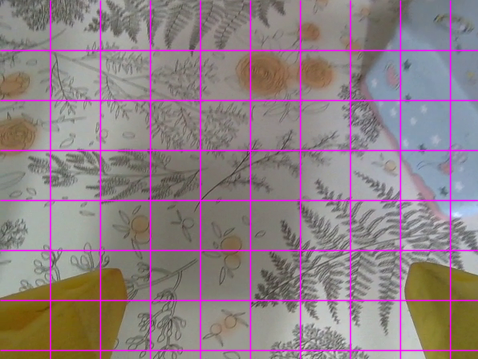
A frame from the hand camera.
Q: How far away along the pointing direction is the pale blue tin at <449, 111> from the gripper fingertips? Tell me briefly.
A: Roughly 3.8 inches.
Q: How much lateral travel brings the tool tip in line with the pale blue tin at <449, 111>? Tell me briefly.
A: From here, 4.0 inches right.
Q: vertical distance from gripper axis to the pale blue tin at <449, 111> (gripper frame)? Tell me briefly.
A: Target offset 1.0 inches up.
